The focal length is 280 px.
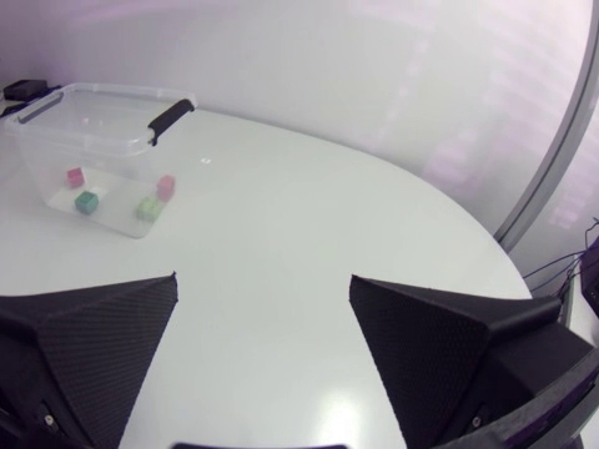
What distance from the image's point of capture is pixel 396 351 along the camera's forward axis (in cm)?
7.4

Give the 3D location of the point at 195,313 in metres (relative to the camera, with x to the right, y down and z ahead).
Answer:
(-0.126, 0.112, 0.321)

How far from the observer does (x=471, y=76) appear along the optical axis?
0.587 metres

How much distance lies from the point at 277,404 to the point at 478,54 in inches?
33.87

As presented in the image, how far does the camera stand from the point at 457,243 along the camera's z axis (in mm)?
566

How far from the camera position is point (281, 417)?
0.842 ft

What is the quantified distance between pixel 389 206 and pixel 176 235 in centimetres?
43.7

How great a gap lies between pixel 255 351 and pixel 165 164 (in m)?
0.285

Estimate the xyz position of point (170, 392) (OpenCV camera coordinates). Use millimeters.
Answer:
(-132, 183, 243)

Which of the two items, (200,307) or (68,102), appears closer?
(200,307)

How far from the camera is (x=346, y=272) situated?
0.433m

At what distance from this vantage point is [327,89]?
69.4 cm

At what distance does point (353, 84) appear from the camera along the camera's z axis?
67.3cm

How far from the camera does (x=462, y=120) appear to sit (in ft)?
2.210

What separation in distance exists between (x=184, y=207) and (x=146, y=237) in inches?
3.56

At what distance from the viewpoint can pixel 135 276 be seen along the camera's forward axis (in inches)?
13.03

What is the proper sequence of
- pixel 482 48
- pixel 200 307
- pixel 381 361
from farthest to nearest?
pixel 482 48 > pixel 200 307 > pixel 381 361

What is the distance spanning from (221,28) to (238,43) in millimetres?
68

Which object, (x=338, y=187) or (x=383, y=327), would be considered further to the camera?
(x=338, y=187)

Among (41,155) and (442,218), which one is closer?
(41,155)

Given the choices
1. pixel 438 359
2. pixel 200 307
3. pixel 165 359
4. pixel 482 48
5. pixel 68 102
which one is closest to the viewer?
pixel 438 359

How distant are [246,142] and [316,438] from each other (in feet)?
2.017

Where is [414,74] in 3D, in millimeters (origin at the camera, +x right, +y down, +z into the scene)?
(312, -383, 623)
